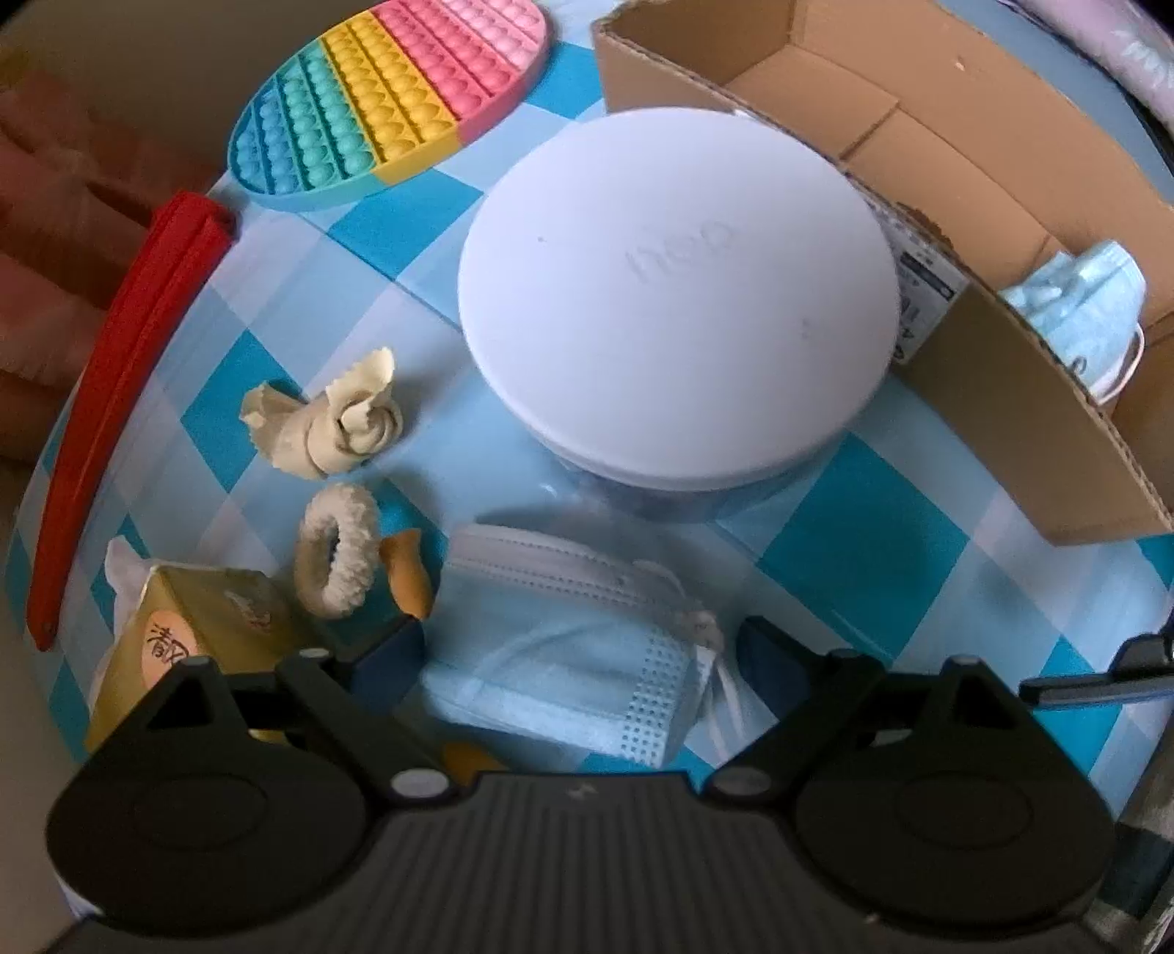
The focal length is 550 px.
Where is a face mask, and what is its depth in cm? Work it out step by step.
Pixel: (556, 641)
Opposite edges: (550, 740), (593, 551)
Span in pixels = sqrt((593 - 550)**2 + (740 - 551)**2) = 194 px
Real span ~ 4.6 cm
Depth = focal length * real span / span in pixels = 550 * 4.6 / 194 = 13.0 cm
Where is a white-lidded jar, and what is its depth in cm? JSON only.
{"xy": [679, 286], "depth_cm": 10.1}
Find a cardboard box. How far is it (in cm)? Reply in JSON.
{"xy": [988, 170], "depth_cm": 15.8}
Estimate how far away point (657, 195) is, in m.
0.10
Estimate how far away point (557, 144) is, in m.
0.11
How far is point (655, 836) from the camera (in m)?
0.05
